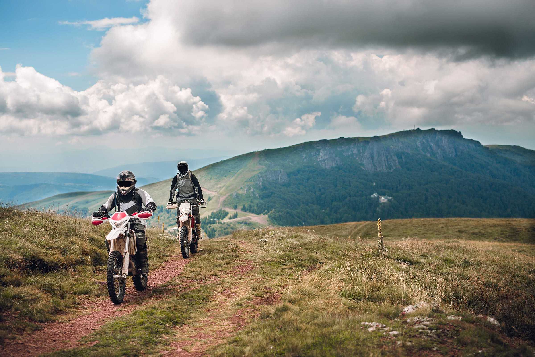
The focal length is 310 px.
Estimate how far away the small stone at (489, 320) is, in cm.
516.0
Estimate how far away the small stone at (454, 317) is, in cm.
506.2
